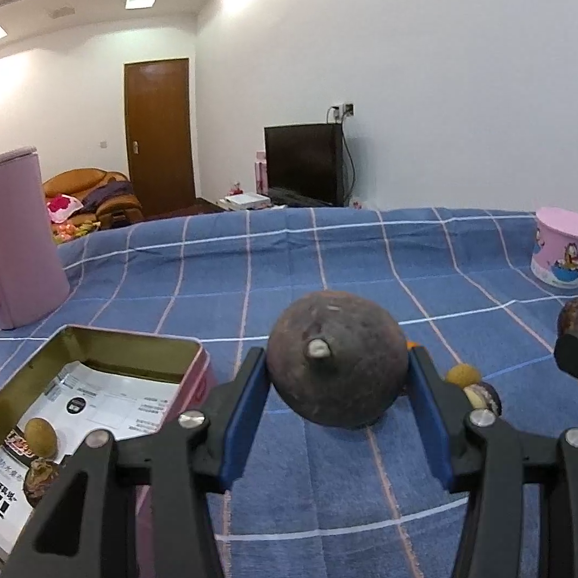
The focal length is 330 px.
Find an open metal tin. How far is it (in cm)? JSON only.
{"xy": [129, 342], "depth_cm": 21.1}
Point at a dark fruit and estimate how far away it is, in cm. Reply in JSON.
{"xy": [483, 397], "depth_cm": 17.7}
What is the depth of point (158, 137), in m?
3.540
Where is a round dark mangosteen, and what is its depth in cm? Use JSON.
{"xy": [339, 367], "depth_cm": 9.3}
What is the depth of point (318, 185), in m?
1.766
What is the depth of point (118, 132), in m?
3.164
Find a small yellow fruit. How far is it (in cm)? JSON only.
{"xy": [462, 375], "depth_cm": 21.1}
